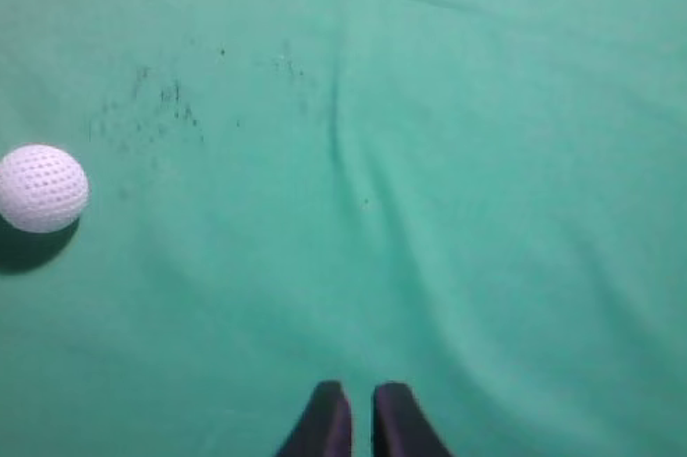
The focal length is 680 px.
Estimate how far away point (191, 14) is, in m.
0.374
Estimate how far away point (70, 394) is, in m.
0.308
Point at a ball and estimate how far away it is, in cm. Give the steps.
Location: (41, 188)
Opposite edges: (41, 144), (41, 233)
Apparent span = 233 - 144 = 89 px
Physical span: about 4.0 cm
Distance from the camera = focal length * physical span / apparent span = 680 * 4.0 / 89 = 30.6 cm
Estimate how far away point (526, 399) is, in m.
0.319
